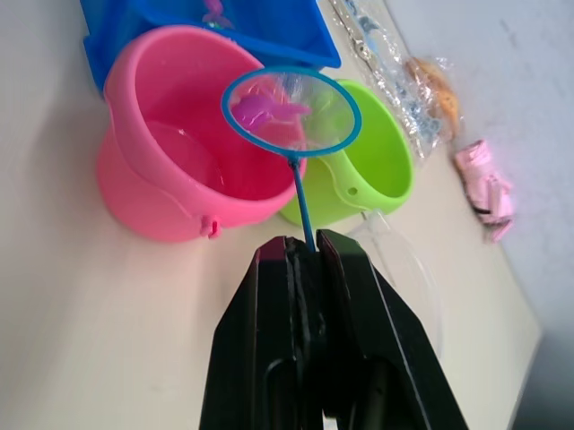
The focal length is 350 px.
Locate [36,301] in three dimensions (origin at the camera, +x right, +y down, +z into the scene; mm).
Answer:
(-123, 44, 171)

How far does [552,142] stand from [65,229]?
71.7 cm

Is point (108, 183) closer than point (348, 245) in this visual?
No

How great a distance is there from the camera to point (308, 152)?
168 mm

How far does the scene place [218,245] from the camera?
0.25m

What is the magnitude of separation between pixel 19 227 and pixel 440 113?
0.63m

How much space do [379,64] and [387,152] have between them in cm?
28.1

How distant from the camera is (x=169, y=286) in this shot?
0.709ft

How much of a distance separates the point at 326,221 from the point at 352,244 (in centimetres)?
20.2

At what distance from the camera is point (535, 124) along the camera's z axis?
59.9 cm

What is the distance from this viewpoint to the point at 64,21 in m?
0.24

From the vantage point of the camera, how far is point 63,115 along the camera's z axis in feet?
0.70

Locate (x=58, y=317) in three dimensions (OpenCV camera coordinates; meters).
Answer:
(-0.114, 0.053, 0.175)

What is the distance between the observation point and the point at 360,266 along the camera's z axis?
70 millimetres

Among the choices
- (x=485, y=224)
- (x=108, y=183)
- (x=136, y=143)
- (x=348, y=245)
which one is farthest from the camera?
(x=485, y=224)

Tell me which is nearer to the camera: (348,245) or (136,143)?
(348,245)

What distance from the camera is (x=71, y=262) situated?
18.7 cm

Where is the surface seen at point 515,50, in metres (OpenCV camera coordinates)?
(0.393, -0.275, 0.589)

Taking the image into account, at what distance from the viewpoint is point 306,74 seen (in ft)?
0.62

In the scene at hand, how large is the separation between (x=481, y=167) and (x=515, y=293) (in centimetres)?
22.8

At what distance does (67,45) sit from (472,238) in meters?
0.57

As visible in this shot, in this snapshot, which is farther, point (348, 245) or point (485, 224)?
point (485, 224)

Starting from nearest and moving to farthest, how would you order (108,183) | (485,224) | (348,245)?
(348,245), (108,183), (485,224)
